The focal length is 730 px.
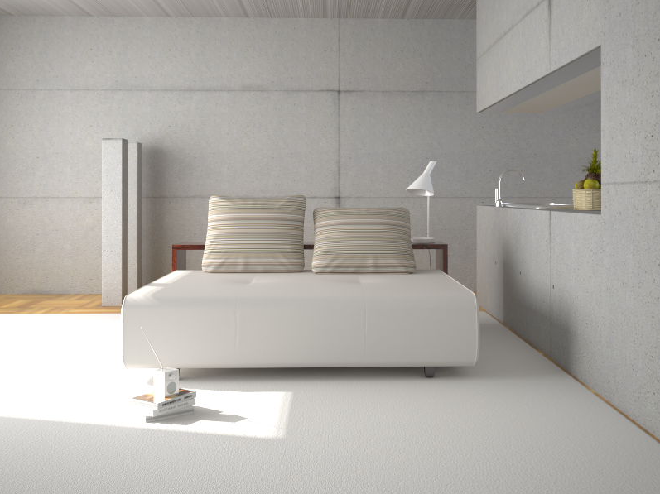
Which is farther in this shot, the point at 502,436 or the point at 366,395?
the point at 366,395

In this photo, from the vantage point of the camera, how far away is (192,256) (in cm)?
840

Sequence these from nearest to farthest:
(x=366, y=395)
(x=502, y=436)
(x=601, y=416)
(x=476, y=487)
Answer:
(x=476, y=487) → (x=502, y=436) → (x=601, y=416) → (x=366, y=395)

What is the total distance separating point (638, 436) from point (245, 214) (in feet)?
11.1

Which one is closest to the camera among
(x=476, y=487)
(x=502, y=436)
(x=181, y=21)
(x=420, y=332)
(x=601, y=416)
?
(x=476, y=487)

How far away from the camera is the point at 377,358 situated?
4445mm

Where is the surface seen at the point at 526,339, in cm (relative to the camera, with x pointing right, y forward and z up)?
(151, 566, -71)

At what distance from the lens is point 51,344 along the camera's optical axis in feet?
18.4

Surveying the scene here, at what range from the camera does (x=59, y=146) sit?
327 inches

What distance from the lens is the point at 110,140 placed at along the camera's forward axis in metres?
7.36

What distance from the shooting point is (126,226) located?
7.58 m

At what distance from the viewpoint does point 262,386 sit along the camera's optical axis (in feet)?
14.3

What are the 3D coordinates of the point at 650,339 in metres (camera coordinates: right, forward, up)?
(1.51, 3.45, -0.44)

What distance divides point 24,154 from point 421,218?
180 inches

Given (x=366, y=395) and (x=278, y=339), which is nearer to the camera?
(x=366, y=395)

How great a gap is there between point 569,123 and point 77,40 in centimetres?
570

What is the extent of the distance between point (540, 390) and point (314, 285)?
5.23 ft

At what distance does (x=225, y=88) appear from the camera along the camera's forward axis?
8270 mm

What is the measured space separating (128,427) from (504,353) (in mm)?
2702

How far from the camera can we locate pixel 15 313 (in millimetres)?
7100

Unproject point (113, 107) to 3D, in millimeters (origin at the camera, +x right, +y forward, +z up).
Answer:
(-2457, 8280, 1587)

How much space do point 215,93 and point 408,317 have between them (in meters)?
4.76

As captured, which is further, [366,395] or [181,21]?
[181,21]
